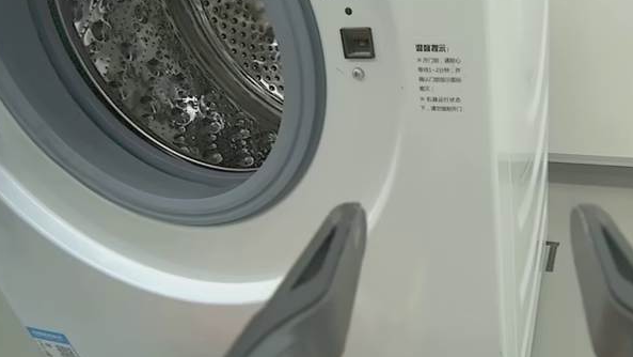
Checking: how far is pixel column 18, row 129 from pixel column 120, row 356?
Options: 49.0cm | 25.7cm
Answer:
25.7cm
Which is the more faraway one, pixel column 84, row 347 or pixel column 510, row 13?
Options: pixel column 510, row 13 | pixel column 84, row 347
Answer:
pixel column 84, row 347
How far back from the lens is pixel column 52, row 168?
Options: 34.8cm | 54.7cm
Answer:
54.7cm
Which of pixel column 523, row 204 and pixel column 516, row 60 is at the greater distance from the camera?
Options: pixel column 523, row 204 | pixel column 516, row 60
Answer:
pixel column 523, row 204
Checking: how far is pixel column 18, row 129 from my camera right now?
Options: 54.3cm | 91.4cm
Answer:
54.3cm
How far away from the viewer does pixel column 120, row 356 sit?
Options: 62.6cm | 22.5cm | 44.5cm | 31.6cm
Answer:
62.6cm
